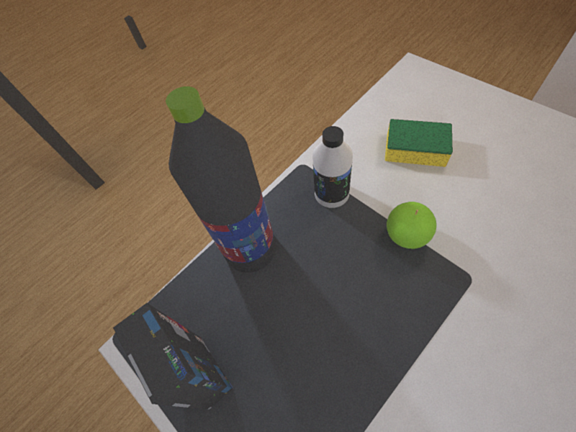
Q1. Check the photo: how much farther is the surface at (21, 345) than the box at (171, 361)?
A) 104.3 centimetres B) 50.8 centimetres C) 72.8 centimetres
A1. A) 104.3 centimetres

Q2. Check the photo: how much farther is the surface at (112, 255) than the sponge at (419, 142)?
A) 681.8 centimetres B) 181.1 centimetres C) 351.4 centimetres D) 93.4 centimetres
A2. D) 93.4 centimetres

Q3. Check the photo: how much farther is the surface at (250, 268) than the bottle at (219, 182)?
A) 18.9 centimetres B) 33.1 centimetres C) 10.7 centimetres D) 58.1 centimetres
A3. A) 18.9 centimetres

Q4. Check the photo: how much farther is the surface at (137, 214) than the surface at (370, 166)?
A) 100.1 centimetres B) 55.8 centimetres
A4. A) 100.1 centimetres

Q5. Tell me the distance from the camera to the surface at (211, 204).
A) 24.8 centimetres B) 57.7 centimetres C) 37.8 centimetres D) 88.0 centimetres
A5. C) 37.8 centimetres

